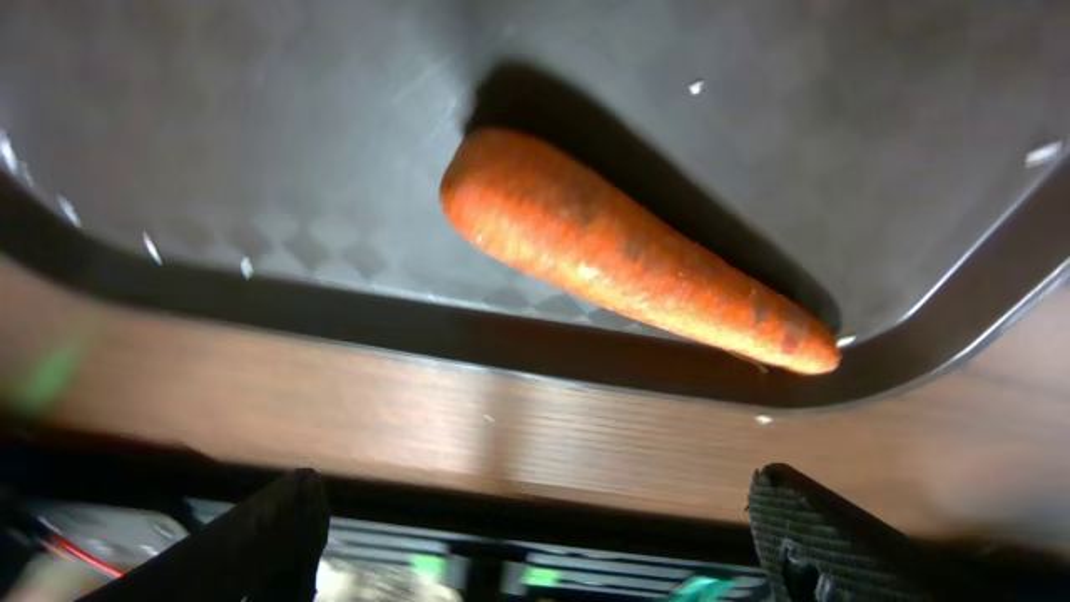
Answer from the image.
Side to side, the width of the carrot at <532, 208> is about 2.5 cm.
